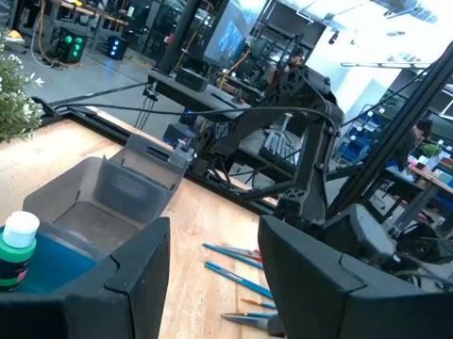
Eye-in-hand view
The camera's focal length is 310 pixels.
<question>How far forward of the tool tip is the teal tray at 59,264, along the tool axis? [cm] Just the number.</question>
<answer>17.6</answer>
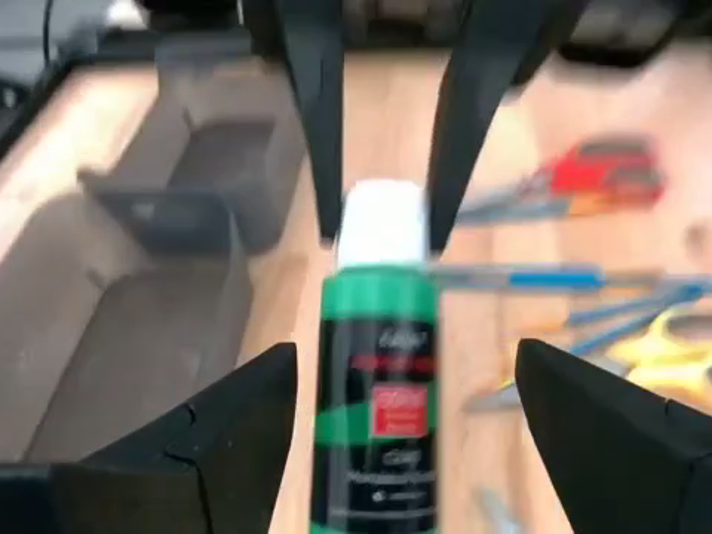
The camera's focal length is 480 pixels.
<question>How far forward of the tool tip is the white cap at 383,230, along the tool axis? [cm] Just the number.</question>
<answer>2.5</answer>
